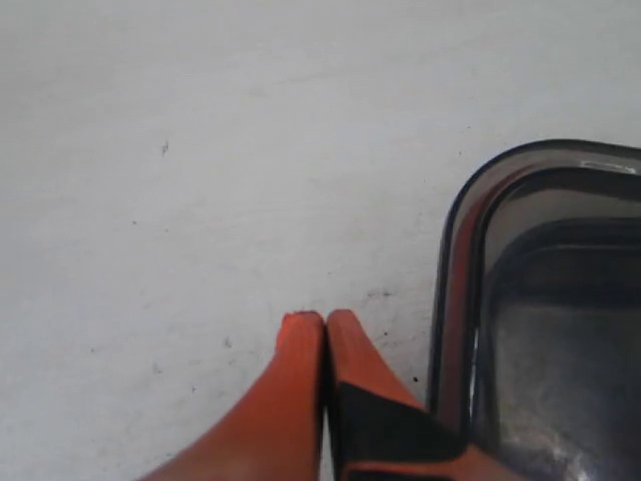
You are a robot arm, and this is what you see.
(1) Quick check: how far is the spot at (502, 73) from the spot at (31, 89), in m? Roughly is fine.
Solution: About 0.23m, straight-line.
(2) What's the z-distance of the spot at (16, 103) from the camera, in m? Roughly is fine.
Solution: That's 0.23m.
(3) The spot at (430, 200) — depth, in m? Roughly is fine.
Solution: Roughly 0.22m from the viewpoint.
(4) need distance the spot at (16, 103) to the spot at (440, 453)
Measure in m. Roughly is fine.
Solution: It comes to 0.24m.
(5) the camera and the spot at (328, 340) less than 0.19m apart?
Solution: yep
